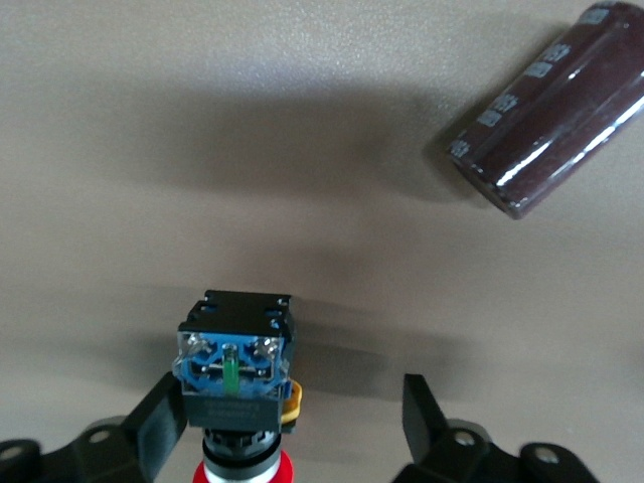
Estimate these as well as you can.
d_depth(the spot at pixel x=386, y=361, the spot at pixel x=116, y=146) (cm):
2.6
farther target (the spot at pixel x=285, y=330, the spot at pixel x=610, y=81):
spot at pixel x=285, y=330
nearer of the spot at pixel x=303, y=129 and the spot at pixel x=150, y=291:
spot at pixel x=303, y=129
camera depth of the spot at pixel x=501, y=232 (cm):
13.3
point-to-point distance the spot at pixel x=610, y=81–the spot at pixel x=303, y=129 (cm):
8.2
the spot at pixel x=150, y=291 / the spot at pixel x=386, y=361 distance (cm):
9.4
